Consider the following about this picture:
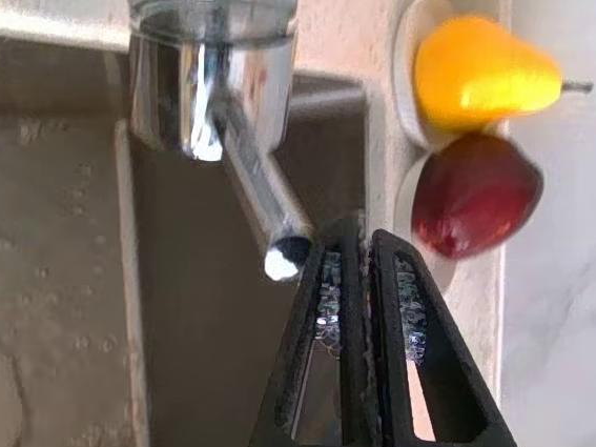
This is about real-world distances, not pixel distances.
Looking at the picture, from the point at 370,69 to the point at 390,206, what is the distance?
86mm

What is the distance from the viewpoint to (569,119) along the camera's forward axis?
0.486m

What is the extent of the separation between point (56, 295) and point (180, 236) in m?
0.096

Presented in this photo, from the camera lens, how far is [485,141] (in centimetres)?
43.5

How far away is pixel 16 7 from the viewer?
0.627 ft

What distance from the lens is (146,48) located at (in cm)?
17.2

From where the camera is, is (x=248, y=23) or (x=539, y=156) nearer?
(x=248, y=23)

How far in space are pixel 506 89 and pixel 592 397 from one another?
9.29 inches

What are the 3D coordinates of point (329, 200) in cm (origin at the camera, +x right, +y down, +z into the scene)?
(2.1, -1.5, 44.8)

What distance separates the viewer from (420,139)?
1.441 feet

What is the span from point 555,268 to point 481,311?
0.063 meters

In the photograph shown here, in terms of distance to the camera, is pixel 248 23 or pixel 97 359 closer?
pixel 248 23

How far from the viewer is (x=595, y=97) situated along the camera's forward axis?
1.569ft

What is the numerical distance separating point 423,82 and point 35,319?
29.4 centimetres

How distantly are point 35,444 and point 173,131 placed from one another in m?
0.354

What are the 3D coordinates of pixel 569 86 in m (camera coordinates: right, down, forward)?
(0.190, -0.095, 0.486)

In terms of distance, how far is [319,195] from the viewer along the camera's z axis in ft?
1.479

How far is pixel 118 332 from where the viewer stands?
509mm

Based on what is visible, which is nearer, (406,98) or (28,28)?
(28,28)

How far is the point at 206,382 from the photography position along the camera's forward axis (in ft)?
1.653

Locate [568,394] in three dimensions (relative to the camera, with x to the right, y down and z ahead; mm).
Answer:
(201, 127, 502)
